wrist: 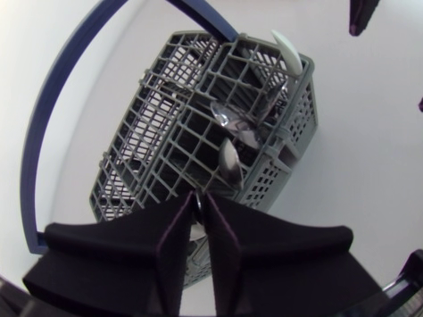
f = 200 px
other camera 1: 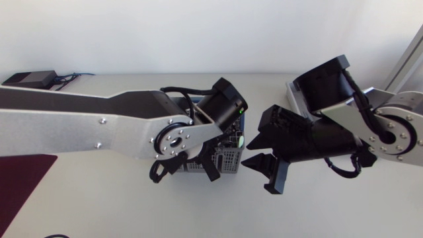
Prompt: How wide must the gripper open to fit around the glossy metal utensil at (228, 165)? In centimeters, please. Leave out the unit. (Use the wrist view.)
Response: 1.3

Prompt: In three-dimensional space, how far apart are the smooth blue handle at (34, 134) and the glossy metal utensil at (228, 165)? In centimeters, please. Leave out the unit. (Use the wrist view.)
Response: 10.8

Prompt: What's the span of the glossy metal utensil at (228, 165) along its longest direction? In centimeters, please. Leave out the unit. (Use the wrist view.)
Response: 2.6

